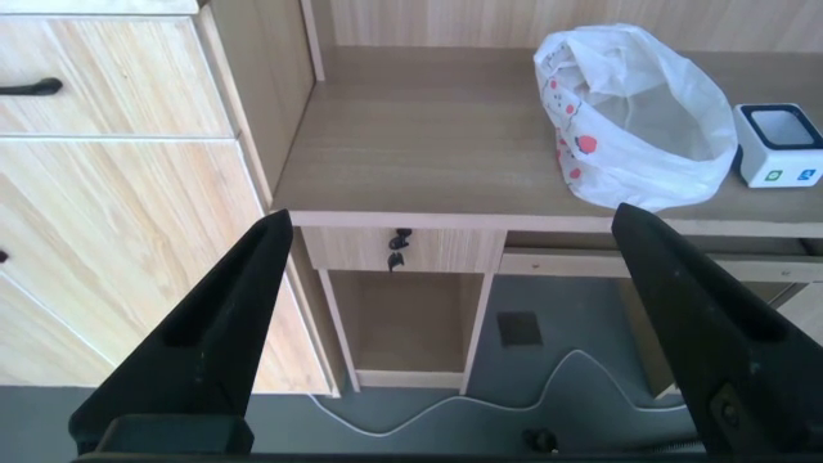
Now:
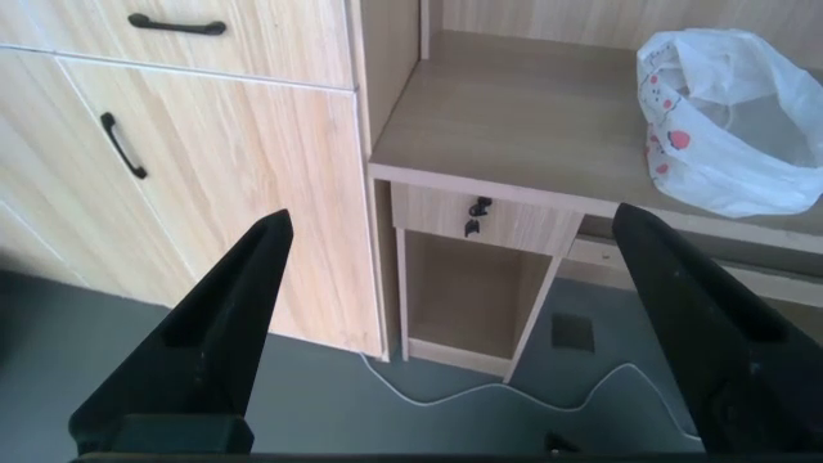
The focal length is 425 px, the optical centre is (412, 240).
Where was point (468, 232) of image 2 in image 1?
[392, 265]
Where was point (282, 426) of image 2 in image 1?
out of view
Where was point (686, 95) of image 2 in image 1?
[586, 94]
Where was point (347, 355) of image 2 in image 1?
[295, 399]
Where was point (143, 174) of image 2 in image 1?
[3, 257]
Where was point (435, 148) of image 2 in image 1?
[342, 182]
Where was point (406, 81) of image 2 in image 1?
[304, 109]
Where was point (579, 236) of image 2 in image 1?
[507, 250]
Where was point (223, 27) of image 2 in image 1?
[57, 84]
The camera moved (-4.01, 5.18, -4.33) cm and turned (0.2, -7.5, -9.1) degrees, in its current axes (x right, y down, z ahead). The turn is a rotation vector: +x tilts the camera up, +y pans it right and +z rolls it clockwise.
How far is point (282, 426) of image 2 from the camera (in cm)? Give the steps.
In image 1: out of view, so can't triangulate
Depth ≈ 102.3 cm
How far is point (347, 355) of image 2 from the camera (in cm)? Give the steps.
In image 1: (295, 399)
Lens distortion: small
Corrected for the turn = (295, 399) rotated by (-0.2, 7.5, 9.1) degrees = (330, 380)
Disparity in y = 380 - 355 = 25 px
Pixels from centre = 380 - 240 = 140 px
Depth = (focal length × move down - pixels from centre × move ahead) / disparity = (425 × 5.18 - 140 × (-4.33)) / 25 = (2201.5 - (-606.2)) / 25 = 2807.7 / 25 = 112.3 cm
